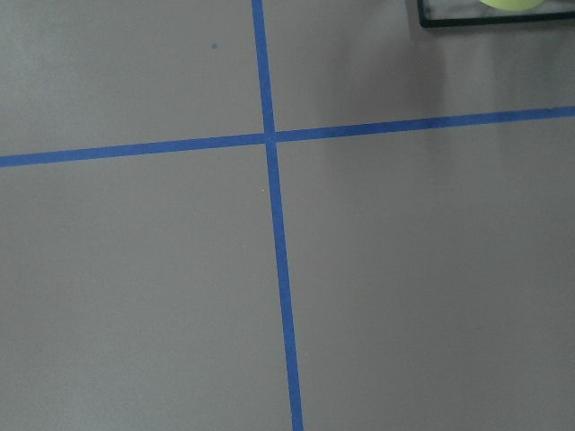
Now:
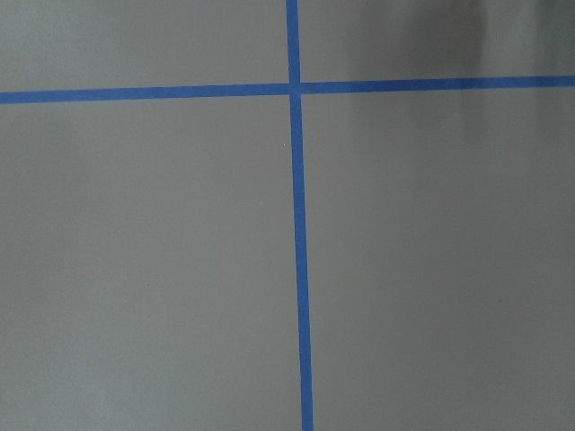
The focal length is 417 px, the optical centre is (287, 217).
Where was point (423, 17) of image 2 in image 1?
[386, 64]
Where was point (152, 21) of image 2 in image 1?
[134, 83]
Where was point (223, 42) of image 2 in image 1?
[200, 99]
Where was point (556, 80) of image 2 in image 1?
[516, 114]
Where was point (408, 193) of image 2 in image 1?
[383, 229]
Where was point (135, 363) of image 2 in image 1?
[130, 408]
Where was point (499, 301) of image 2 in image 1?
[479, 328]
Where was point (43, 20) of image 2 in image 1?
[33, 88]
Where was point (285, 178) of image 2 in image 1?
[265, 221]
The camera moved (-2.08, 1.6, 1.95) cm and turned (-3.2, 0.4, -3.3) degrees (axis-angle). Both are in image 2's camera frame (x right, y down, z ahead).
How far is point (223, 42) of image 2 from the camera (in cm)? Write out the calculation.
Same point in image 1: (200, 99)
Lens distortion: small
Corrected for the turn = (200, 99) rotated by (3.2, -0.4, 3.3) degrees = (203, 68)
Shift in y = 68 − 42 = 26 px
Pixels from centre = 68 − 217 = -149 px
Depth = (focal length × move down − pixels from centre × move ahead) / shift = (417 × 1.6 − (-149) × 1.95) / 26 = (667.2 − (-290.55)) / 26 = 957.75 / 26 = 36.8 cm
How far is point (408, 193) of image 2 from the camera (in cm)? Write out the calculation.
Same point in image 1: (383, 229)
Lens distortion: small
Corrected for the turn = (383, 229) rotated by (3.2, -0.4, 3.3) degrees = (380, 211)
Shift in x = 380 − 408 = -28 px
Pixels from centre = 380 − 287 = 93 px
Depth = (focal length × move right − pixels from centre × move ahead) / shift = (417 × (-2.08) − 93 × 1.95) / (-28) = (-867.36 − 181.35) / (-28) = -1048.71 / (-28) = 37.5 cm
